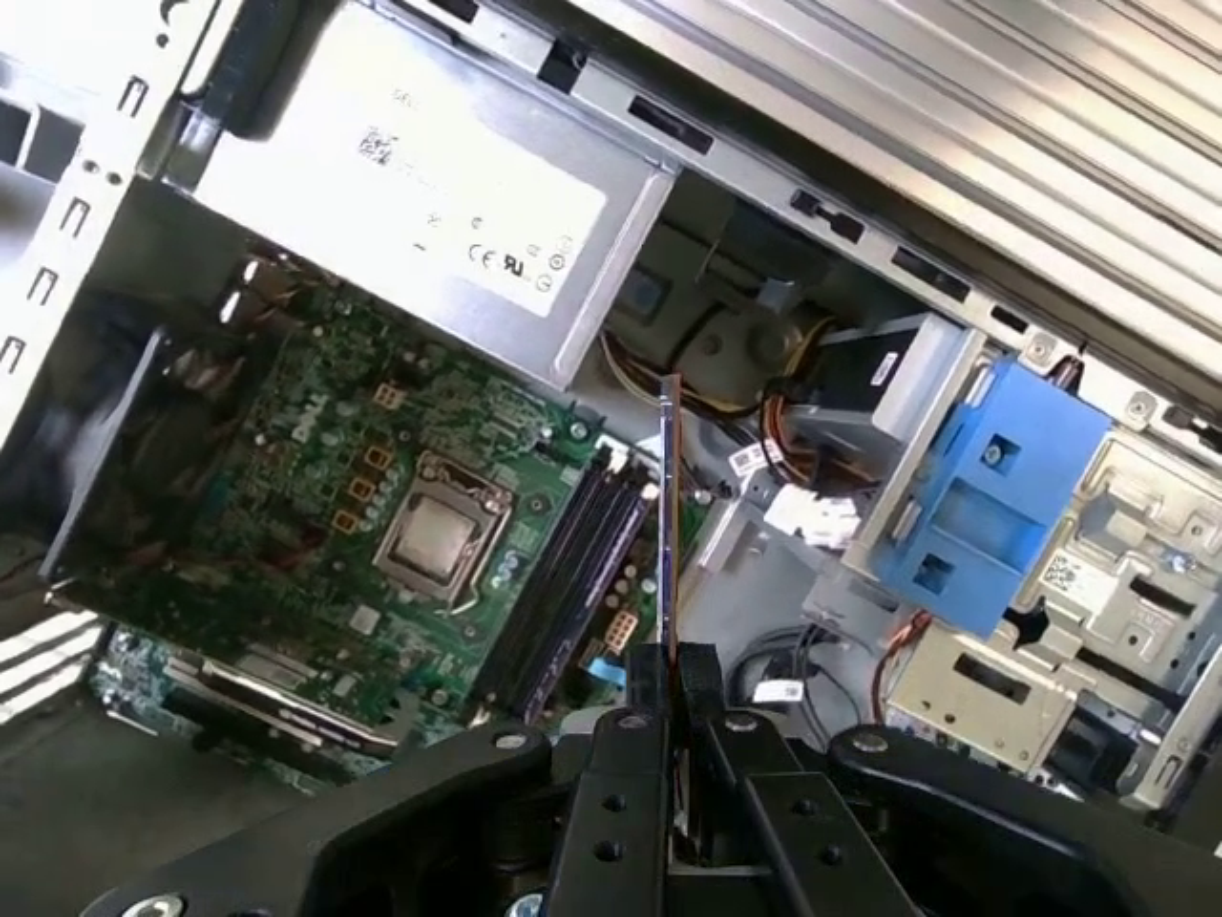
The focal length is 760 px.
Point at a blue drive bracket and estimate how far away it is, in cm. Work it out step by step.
Location: (1012, 453)
Edges: (926, 606), (1051, 385)
Size in the image = √((1051 − 926)² + (606 − 385)²) = 254 px
Actual size ≈ 8.0 cm
Distance from the camera = focal length × actual size ÷ size in the image = 760 × 8.0 ÷ 254 = 23.9 cm
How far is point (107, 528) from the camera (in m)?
0.26
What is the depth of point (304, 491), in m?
0.38
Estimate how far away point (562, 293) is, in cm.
23.7
